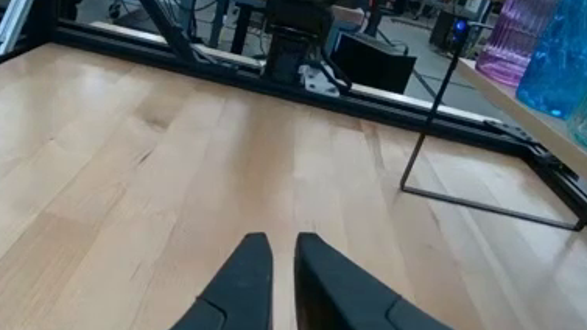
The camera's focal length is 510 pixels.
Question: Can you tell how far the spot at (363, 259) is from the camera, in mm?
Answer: It's about 412 mm away.

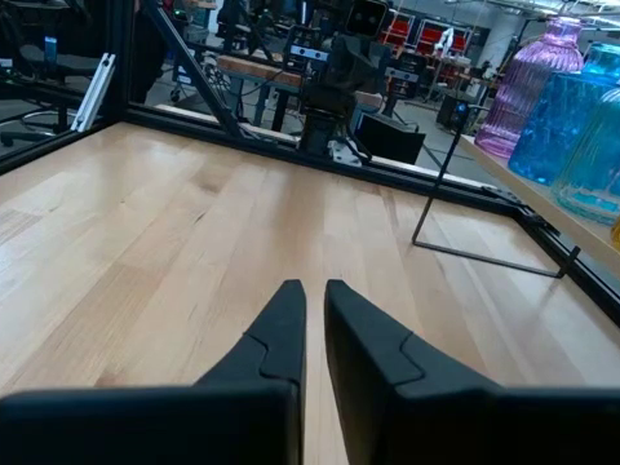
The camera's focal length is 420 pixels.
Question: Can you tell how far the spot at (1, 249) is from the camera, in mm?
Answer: It's about 325 mm away.

